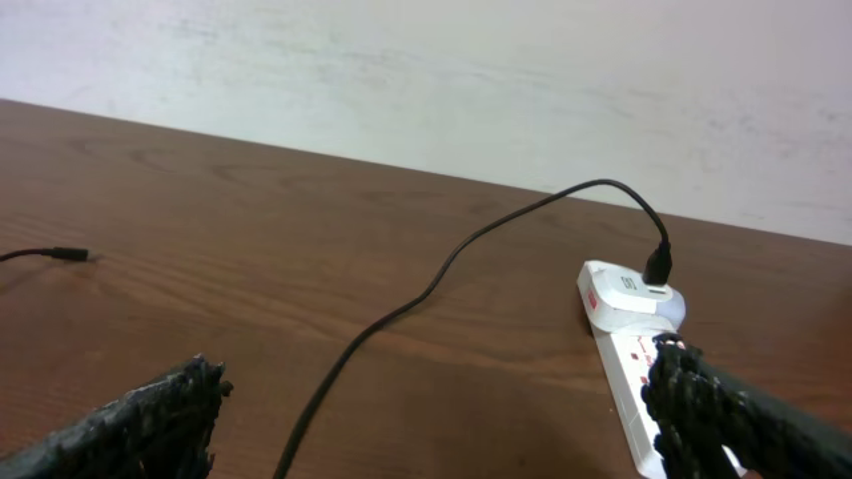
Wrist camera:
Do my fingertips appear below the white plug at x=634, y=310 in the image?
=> Yes.
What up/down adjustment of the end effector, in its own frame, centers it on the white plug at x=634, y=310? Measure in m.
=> Down by 0.108 meters.
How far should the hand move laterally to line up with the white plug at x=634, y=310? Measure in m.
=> Right by 0.154 meters.
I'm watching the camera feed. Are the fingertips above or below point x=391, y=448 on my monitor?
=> Above.
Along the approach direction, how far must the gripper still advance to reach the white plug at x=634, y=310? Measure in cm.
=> Roughly 19.4 centimeters.
